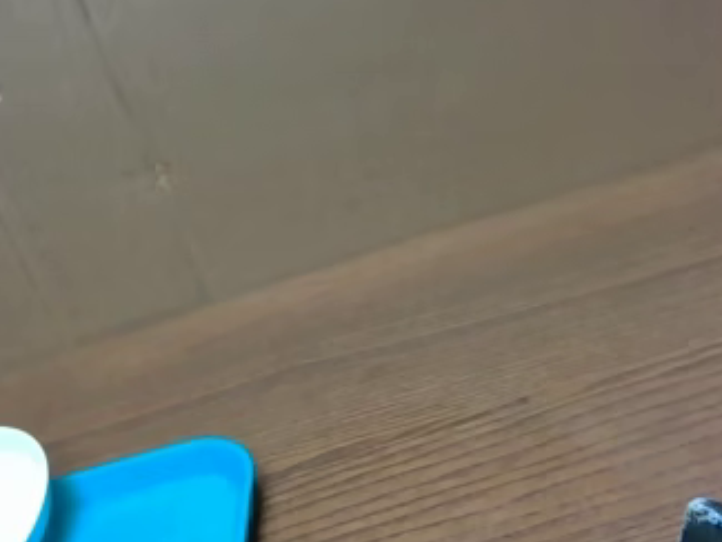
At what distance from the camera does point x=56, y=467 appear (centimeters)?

48.5

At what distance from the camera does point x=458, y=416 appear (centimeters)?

40.2

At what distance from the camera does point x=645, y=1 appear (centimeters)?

55.6

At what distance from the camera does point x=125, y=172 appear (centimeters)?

60.5

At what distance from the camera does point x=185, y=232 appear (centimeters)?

62.7

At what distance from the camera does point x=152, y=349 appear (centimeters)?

60.3

